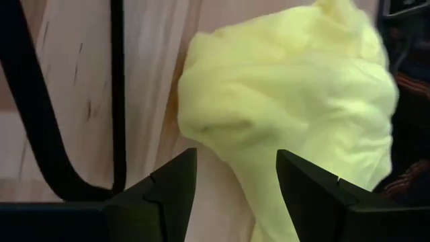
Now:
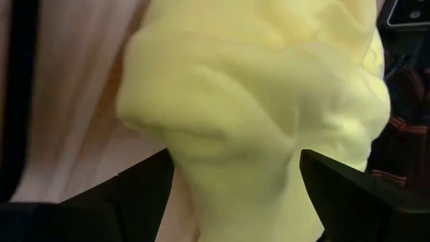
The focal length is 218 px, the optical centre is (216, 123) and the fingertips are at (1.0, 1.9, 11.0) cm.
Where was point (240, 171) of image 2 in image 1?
[266, 153]
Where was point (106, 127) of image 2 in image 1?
[170, 142]
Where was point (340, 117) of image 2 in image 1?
[343, 100]
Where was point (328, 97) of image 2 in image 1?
[322, 88]
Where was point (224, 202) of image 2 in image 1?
[261, 180]
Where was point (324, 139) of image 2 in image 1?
[334, 119]
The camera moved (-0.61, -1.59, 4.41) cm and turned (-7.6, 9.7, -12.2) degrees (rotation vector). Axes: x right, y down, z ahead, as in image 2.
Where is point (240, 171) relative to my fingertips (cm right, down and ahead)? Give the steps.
Same point in image 1: (266, 153)
Lens distortion: small
With the camera's turn undone = (266, 153) rotated by (7.6, -9.7, 12.2) degrees = (224, 129)
Shift in y = 129 - 171 = -42 px
Pixels from centre = 129 - 123 = 6 px
Depth = (focal length * move down - pixels from centre * move ahead) / shift = (218 * (-1.59) - 6 * 4.41) / (-42) = (-346.62 - 26.46) / (-42) = -373.08 / (-42) = 8.9 cm
Right of the camera = (x - centre x) * depth / focal length = (240 - 216) * 8.9 / 218 = 1.0 cm
Down from the camera = (y - centre y) * depth / focal length = (171 - 123) * 8.9 / 218 = 2.0 cm
Offset = (right, down, depth) - fingertips = (1.0, 2.0, 8.9) - (1.0, 1.9, 11.0) = (0.0, 0.1, -2.1) cm
Would closing now pinch that exact spot? yes
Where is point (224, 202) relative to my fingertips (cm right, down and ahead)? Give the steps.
Same point in image 1: (261, 180)
Lens distortion: small
With the camera's turn undone = (261, 180) rotated by (7.6, -9.7, 12.2) degrees = (214, 153)
Shift in y = 153 - 202 = -49 px
Pixels from centre = 153 - 123 = 30 px
Depth = (focal length * move down - pixels from centre * move ahead) / shift = (218 * (-1.59) - 30 * 4.41) / (-49) = (-346.62 - 132.3) / (-49) = -478.92 / (-49) = 9.8 cm
Right of the camera = (x - centre x) * depth / focal length = (224 - 216) * 9.8 / 218 = 0.4 cm
Down from the camera = (y - centre y) * depth / focal length = (202 - 123) * 9.8 / 218 = 3.6 cm
Offset = (right, down, depth) - fingertips = (0.4, 3.6, 9.8) - (1.0, 1.9, 11.0) = (-0.6, 1.7, -1.2) cm
Would closing now pinch that exact spot? maybe
